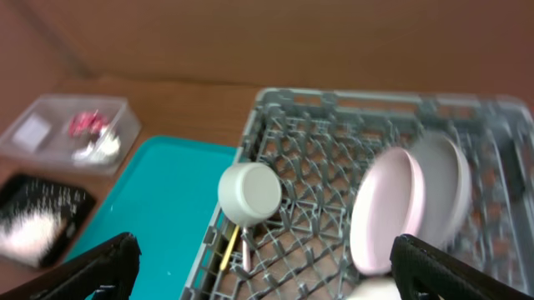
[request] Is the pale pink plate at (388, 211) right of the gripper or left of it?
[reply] right
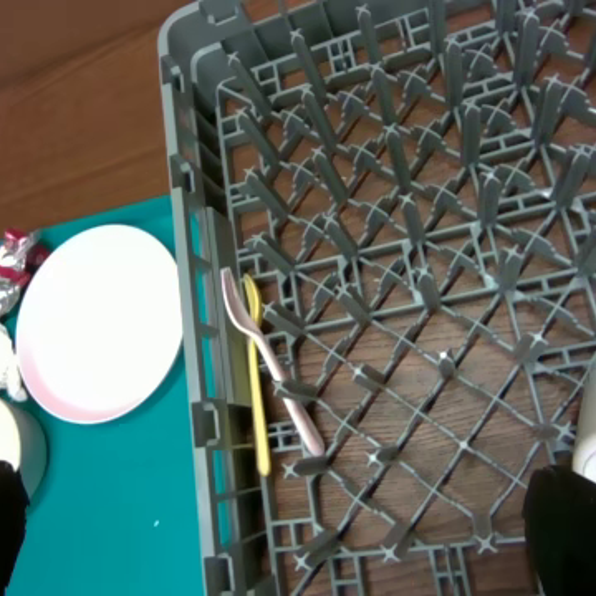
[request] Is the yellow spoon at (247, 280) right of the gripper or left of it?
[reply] left
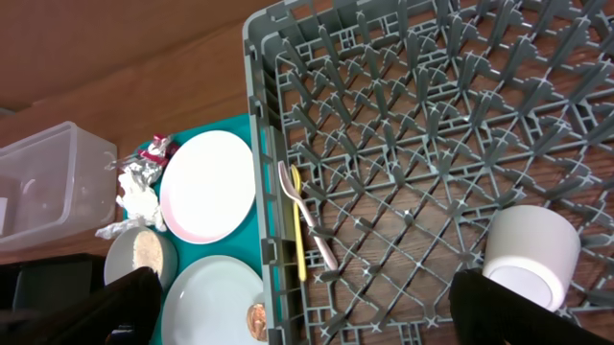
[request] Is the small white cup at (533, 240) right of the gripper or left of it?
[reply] right
